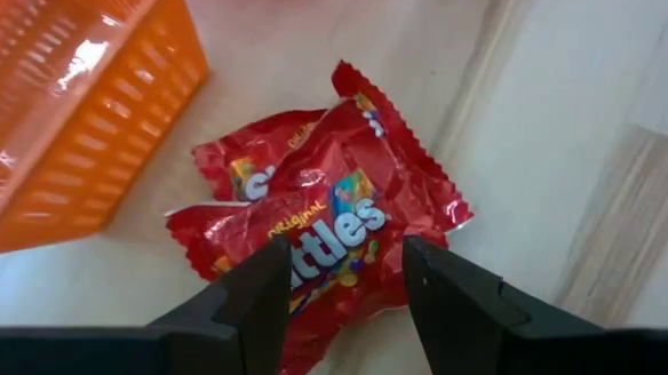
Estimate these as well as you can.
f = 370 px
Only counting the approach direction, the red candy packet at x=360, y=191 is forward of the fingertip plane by 0.5 in.
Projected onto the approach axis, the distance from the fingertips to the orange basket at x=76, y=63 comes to 3.4 in.
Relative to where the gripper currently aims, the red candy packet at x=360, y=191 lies 0.2 in right and 0.5 in up.
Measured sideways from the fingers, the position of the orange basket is 4.9 in left.
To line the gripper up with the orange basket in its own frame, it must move 2.0 in up.
